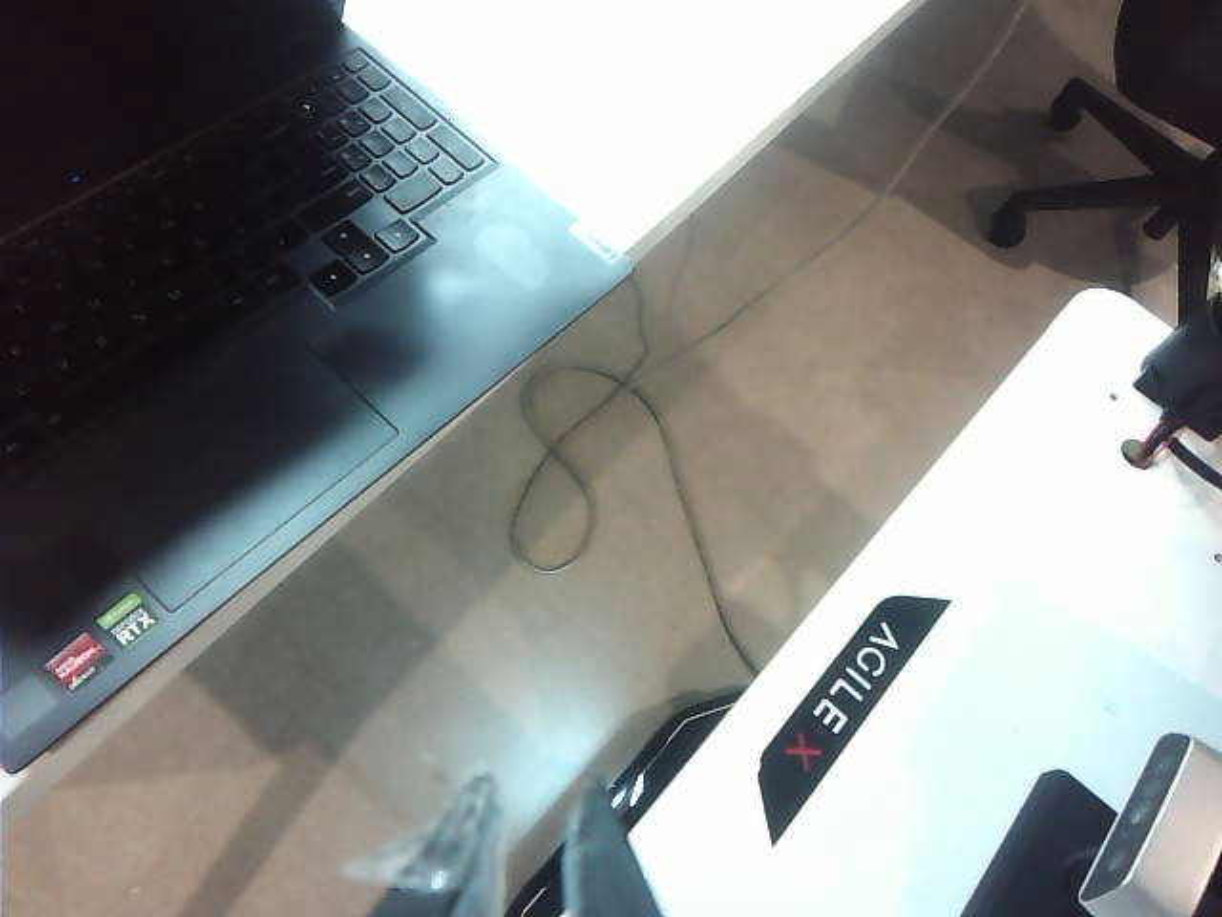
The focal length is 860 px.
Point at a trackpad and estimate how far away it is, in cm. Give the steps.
Location: (235, 453)
Edges: (113, 547), (333, 373)
Apparent size = √((333 − 113)² + (547 − 373)²) = 280 px
True size ≈ 11.7 cm
Distance from the camera = focal length × true size / apparent size = 860 × 11.7 / 280 = 35.9 cm
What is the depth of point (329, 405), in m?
0.401
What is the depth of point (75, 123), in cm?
42.9
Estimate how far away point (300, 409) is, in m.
0.398
